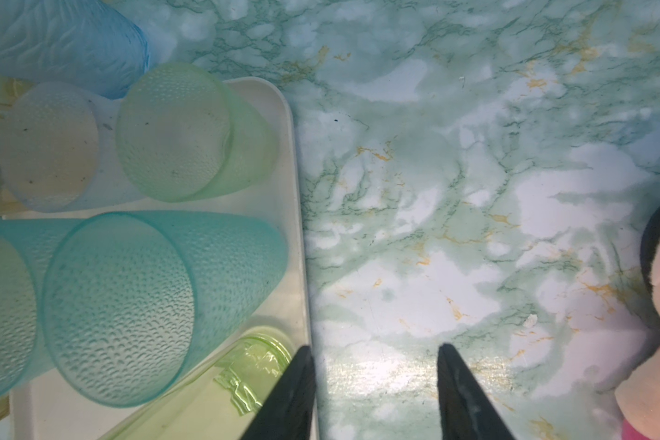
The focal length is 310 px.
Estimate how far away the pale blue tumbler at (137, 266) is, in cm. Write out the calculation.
Real size ≈ 7.6 cm
Opposite edges: (94, 216), (211, 351)
Apparent size = √((211 − 94)² + (351 − 216)²) = 179 px
Distance = focal length × real size ÷ apparent size = 310 × 7.6 ÷ 179 = 13.2 cm
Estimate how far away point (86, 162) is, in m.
0.18
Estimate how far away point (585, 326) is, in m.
0.21
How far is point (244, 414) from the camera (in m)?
0.23
